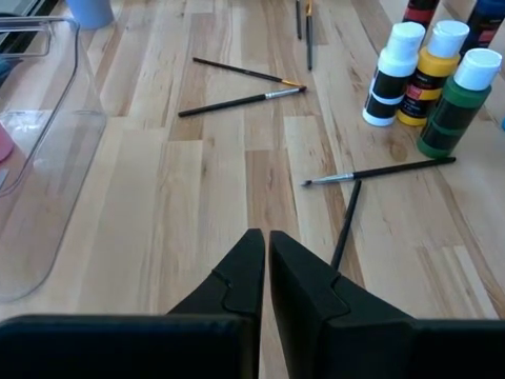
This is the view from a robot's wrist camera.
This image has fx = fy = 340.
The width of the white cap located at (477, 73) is 28 millimeters.
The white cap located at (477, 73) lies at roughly 262 millimeters from the camera.
